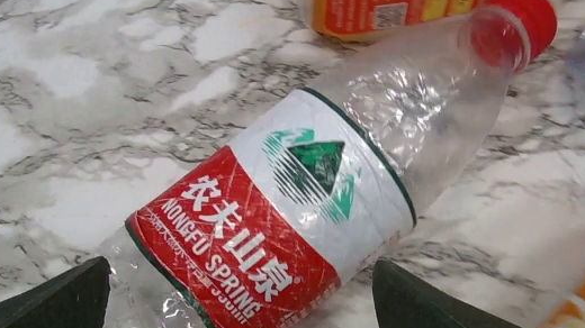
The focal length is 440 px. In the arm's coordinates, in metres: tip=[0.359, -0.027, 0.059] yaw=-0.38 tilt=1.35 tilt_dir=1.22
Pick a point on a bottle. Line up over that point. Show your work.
Bottle: pixel (235, 254)
Spot straight below the gripper: (240, 271)
Error right in the image: about 0.001 m
Error up in the image: about 0.001 m
Image right, in the arm's axes = (cos(yaw), sin(yaw)) = (cos(-0.38), sin(-0.38)) = (0.929, -0.371)
Image up, in the arm's axes = (-sin(yaw), cos(yaw)) = (0.371, 0.929)
Move = error right * image right + error up * image up = 0.001 * (0.929, -0.371) + 0.001 * (0.371, 0.929) = (0.001, 0.001) m
Target = tip + move = (0.359, -0.027) + (0.001, 0.001) = (0.360, -0.026) m
Distance to move = sqrt(0.001^2 + 0.001^2) = 0.001 m
Already lined up (within 0.02 m)? 0.001 < 0.02, so yes
